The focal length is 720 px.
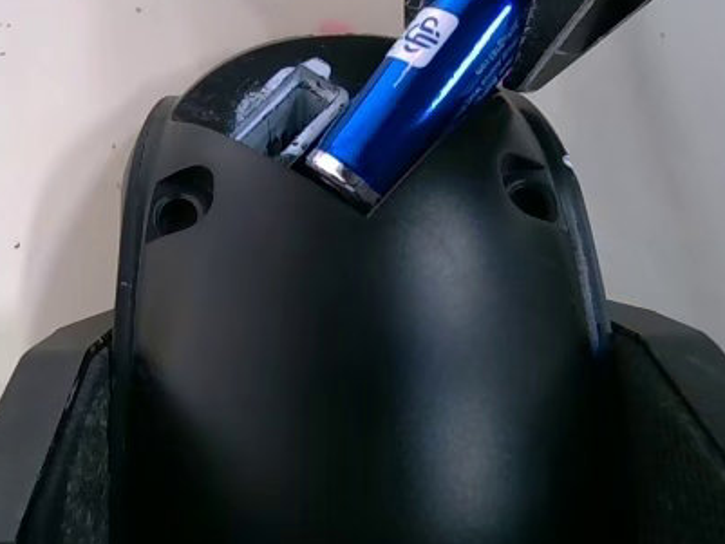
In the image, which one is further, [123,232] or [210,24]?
[210,24]

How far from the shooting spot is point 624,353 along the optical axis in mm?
84

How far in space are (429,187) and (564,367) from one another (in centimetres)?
2.5

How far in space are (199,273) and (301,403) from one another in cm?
1.8

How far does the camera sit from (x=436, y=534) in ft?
0.240

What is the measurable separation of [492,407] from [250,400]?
0.025 m

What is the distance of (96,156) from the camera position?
10.8 centimetres

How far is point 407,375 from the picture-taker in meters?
0.077

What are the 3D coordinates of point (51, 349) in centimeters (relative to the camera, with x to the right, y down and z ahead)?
(-3.5, 0.9, 7.7)

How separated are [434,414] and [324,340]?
0.045 feet

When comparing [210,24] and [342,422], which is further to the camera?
[210,24]

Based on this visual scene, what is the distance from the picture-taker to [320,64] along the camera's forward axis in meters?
0.095

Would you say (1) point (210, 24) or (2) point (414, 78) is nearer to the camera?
(2) point (414, 78)

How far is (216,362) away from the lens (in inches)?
2.95

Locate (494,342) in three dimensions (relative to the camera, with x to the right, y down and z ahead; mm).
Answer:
(14, 8, 80)

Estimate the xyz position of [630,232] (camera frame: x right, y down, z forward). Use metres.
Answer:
(0.041, -0.006, 0.116)

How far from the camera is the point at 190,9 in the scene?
0.119 m

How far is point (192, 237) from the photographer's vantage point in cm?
8.0

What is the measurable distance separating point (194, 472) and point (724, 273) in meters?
0.086

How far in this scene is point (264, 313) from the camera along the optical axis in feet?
0.252
